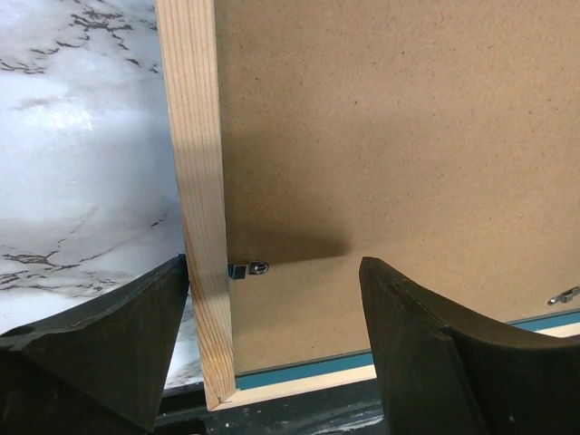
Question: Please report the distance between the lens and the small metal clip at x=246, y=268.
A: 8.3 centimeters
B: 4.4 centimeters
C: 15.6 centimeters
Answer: C: 15.6 centimeters

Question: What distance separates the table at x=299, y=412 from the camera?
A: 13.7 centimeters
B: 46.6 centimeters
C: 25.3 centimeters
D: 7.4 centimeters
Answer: C: 25.3 centimeters

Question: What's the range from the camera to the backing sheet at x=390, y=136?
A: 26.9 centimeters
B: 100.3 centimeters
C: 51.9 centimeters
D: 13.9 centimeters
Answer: D: 13.9 centimeters

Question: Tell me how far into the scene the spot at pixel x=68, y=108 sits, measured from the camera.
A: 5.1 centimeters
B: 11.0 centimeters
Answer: B: 11.0 centimeters

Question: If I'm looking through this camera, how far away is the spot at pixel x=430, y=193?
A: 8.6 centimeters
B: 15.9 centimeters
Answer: B: 15.9 centimeters

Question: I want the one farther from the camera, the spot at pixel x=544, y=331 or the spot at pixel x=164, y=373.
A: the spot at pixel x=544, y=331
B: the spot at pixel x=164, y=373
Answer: A: the spot at pixel x=544, y=331

